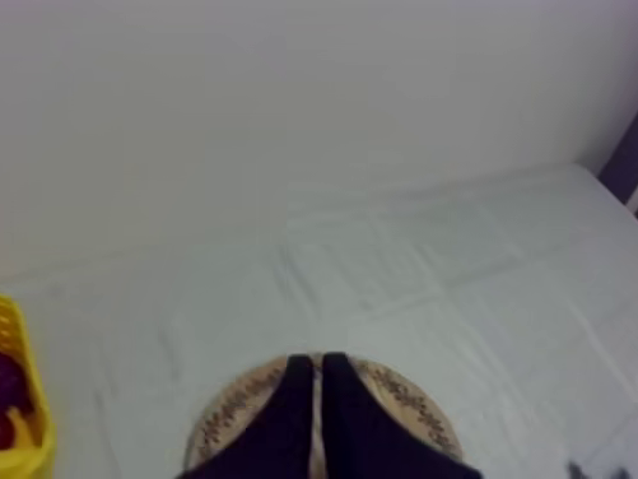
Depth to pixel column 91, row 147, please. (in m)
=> around 0.514 meters
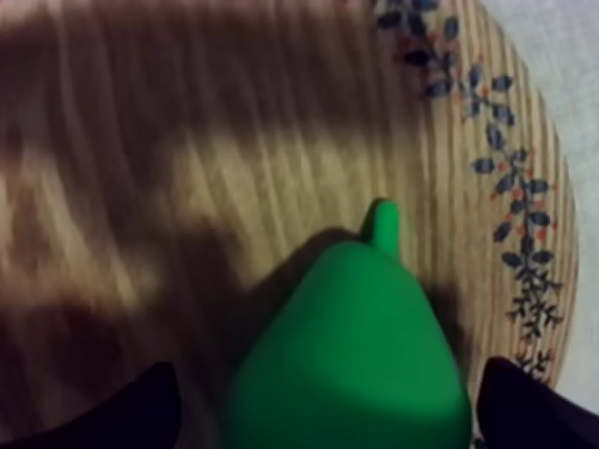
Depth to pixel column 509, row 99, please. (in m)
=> around 0.134 meters
